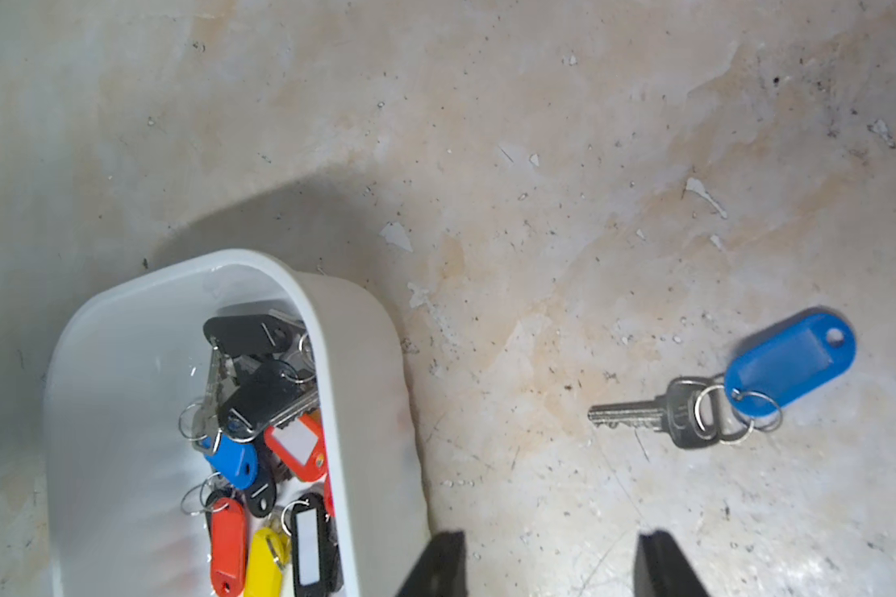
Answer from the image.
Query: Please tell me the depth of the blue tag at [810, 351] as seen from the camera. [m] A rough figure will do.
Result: 0.19 metres
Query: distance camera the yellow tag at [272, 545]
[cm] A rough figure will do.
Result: 26 centimetres
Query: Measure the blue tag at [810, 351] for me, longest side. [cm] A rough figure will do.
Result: 5 centimetres
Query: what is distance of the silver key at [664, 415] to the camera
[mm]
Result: 212 millimetres
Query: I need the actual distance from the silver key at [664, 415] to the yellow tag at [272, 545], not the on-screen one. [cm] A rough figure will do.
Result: 20 centimetres
